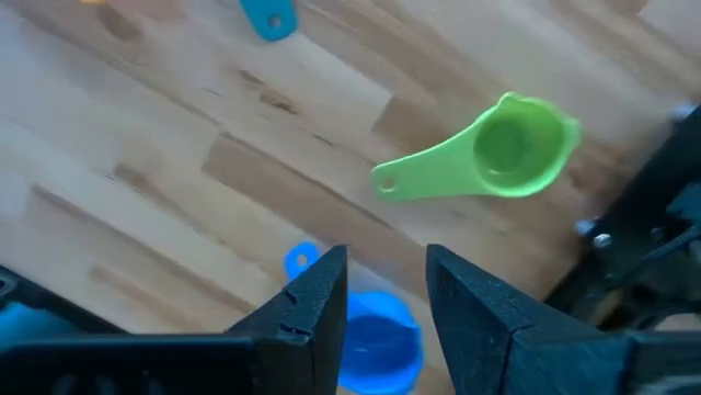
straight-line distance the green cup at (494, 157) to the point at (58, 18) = 340 mm
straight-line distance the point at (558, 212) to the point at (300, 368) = 289 mm
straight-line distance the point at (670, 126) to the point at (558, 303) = 159 mm
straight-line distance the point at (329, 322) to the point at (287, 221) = 235 mm
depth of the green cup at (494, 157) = 250 mm
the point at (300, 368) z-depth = 50 mm
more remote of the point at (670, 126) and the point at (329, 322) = the point at (670, 126)
